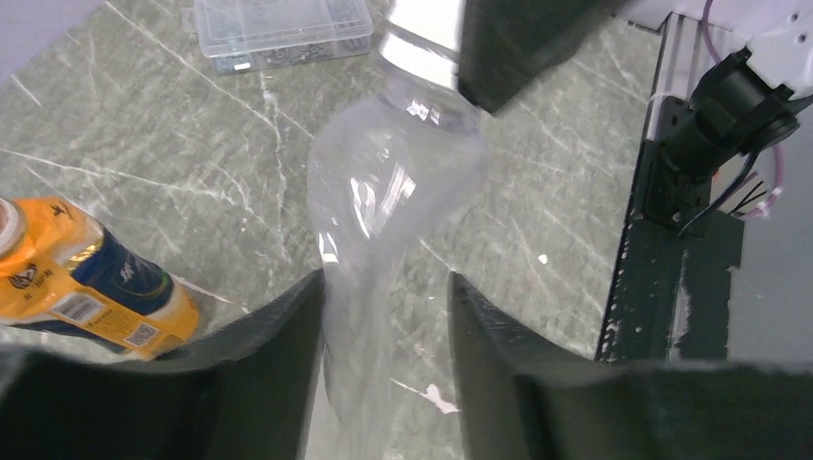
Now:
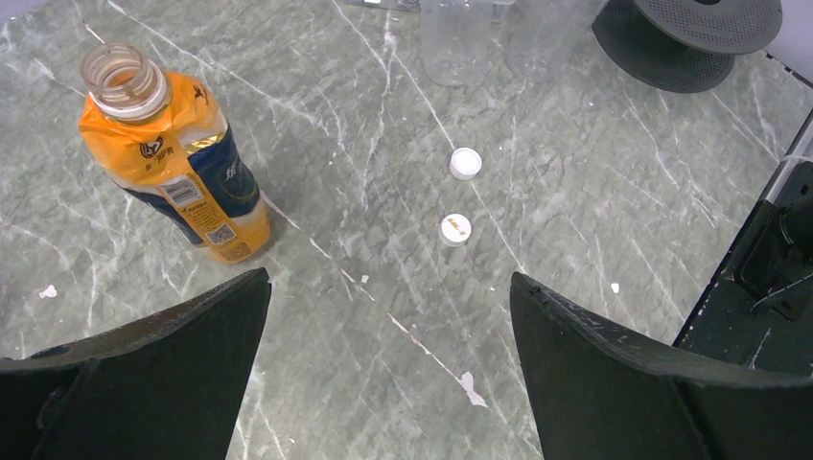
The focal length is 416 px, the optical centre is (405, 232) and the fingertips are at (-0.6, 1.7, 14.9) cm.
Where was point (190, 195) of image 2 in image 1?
[89, 307]
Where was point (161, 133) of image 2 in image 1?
[28, 260]
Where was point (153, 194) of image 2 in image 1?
[46, 320]
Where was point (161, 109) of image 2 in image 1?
[19, 238]
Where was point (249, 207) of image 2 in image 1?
[164, 299]
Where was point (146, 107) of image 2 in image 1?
[0, 242]
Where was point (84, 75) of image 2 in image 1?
out of view
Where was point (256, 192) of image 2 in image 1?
[167, 283]
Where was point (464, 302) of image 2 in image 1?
[408, 319]
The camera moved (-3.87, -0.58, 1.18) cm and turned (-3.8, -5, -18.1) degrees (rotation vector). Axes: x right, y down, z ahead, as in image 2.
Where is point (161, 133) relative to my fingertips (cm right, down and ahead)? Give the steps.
In image 1: (28, 260)
Lens distortion: small
Corrected for the turn = (28, 260) rotated by (3.8, 5, 18.1) degrees = (100, 126)
Disparity in x = 100 − 161 = -61 px
Pixels from centre = 100 − 405 = -305 px
Depth = (focal length × move right − pixels from centre × move ahead) / disparity = (416 × (-3.87) − (-305) × 1.18) / (-61) = (-1609.92 − (-359.9)) / (-61) = -1250.02 / (-61) = 20.5 cm
Right of the camera ≈ -12.2 cm
Down from the camera ≈ -4.9 cm
Offset = (right, down, depth) − fingertips = (-12.2, -4.9, 20.5) − (-0.6, 1.7, 14.9) = (-11.6, -6.6, 5.6) cm
Between the fingers? no
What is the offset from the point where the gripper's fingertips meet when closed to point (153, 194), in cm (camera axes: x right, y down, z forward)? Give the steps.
In image 1: (46, 320)
Lens distortion: small
Corrected for the turn = (46, 320) rotated by (3.8, 5, 18.1) degrees = (101, 185)
Disparity in x = 101 − 153 = -52 px
Pixels from centre = 101 − 405 = -304 px
Depth = (focal length × move right − pixels from centre × move ahead) / disparity = (416 × (-3.87) − (-304) × 1.18) / (-52) = (-1609.92 − (-358.72)) / (-52) = -1251.2 / (-52) = 24.1 cm
Right of the camera ≈ -14.8 cm
Down from the camera ≈ -2.3 cm
Offset = (right, down, depth) − fingertips = (-14.8, -2.3, 24.1) − (-0.6, 1.7, 14.9) = (-14.2, -4.0, 9.2) cm
Between the fingers? no
